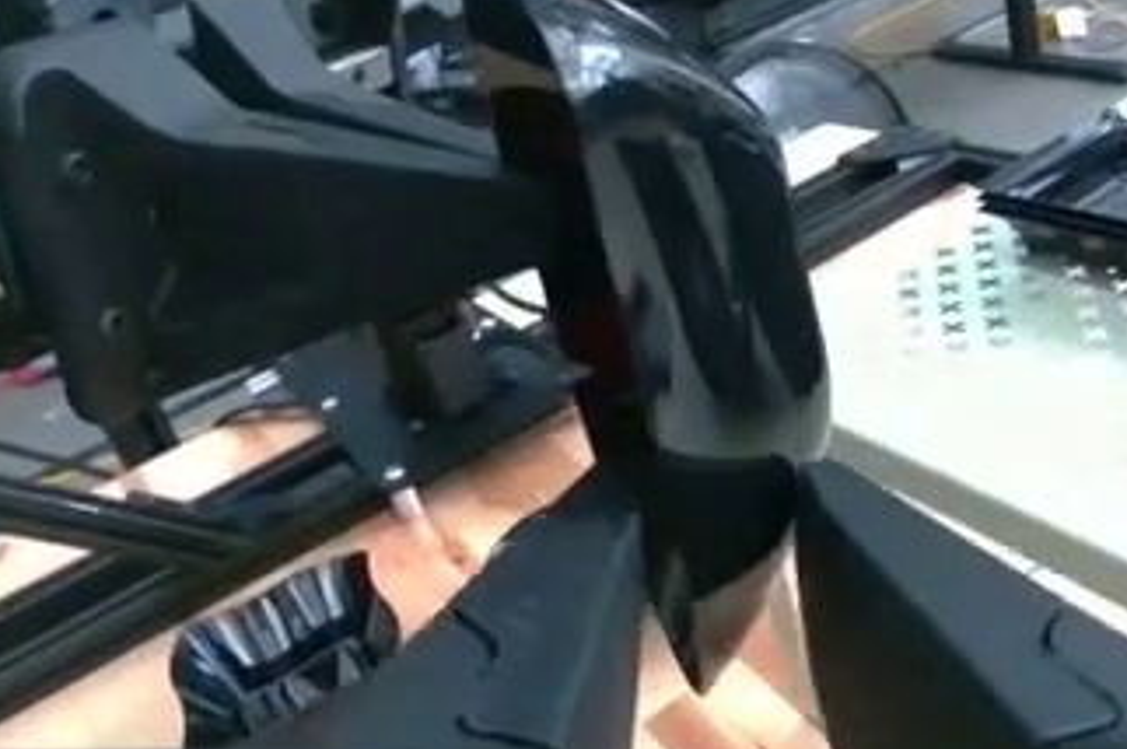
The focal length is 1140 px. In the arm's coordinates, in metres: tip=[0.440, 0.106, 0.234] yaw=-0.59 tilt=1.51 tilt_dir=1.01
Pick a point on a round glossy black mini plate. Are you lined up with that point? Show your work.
Round glossy black mini plate: pixel (656, 274)
Where the gripper would land if it went straight down: (731, 499)
Gap right in the image ~ 0.000 m
Gap up in the image ~ 0.000 m
Image right, in the arm's axes = (cos(yaw), sin(yaw)) = (cos(-0.59), sin(-0.59)) = (0.831, -0.556)
Image up, in the arm's axes = (-sin(yaw), cos(yaw)) = (0.556, 0.831)
Move = gap right * image right + gap up * image up = 0.000 * (0.831, -0.556) + 0.000 * (0.556, 0.831) = (0.000, 0.000) m
Target = tip + move = (0.440, 0.106) + (0.000, 0.000) = (0.440, 0.106) m
Length of the move = sqrt(0.000**2 + 0.000**2) = 0.000 m
Lined up (within 0.02 m)? 0.000 < 0.02, so yes
